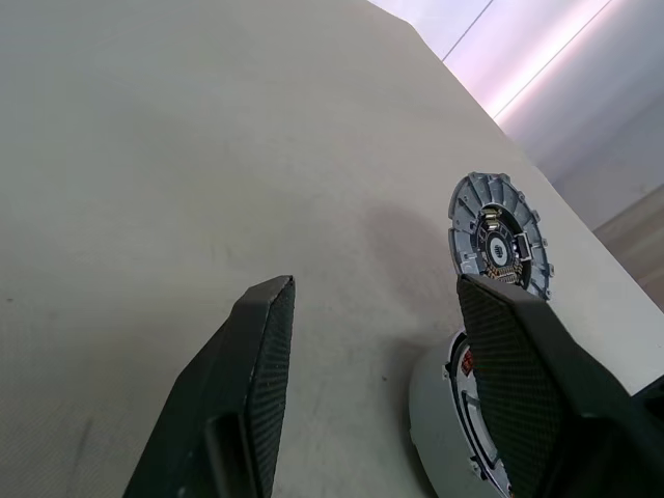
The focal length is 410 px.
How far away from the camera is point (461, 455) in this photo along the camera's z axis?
0.15 m

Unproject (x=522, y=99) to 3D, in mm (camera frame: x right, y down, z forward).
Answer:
(517, -420, 1118)

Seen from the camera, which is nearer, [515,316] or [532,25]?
[515,316]

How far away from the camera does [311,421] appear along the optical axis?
5.89 inches

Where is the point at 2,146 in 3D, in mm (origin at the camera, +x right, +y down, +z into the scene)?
(-119, -38, 145)

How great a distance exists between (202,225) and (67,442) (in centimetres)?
9.4

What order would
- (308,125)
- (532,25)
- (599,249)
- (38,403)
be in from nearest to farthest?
(38,403) < (308,125) < (599,249) < (532,25)

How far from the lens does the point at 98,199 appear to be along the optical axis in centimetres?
15.3

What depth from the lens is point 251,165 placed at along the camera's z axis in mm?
223

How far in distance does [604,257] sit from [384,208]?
44.7 centimetres

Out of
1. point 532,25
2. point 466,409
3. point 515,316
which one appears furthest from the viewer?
point 532,25

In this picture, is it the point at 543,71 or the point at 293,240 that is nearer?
the point at 293,240

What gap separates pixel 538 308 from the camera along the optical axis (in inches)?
3.05

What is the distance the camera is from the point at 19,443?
9.9cm

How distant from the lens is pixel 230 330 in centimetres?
7.3

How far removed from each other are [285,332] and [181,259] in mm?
80

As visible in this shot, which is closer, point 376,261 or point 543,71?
point 376,261

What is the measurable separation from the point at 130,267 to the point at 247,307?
85mm

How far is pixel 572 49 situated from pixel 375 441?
121.1 cm

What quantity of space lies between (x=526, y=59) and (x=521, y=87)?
82mm

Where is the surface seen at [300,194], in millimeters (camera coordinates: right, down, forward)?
(-19, -32, 233)

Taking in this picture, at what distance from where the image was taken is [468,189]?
0.23m

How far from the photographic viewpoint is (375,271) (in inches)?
9.11
